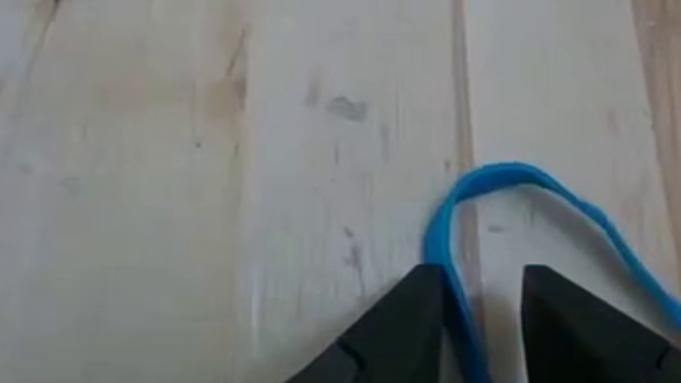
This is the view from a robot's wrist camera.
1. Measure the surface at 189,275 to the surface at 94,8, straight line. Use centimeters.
It's about 5.1 cm.
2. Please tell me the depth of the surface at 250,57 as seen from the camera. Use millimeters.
120 mm.
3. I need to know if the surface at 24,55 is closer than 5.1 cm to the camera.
Nope
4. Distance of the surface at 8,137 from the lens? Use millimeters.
Maybe 108 mm.
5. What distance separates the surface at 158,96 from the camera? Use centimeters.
It's about 11.5 cm away.
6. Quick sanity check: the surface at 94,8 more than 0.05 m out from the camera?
Yep
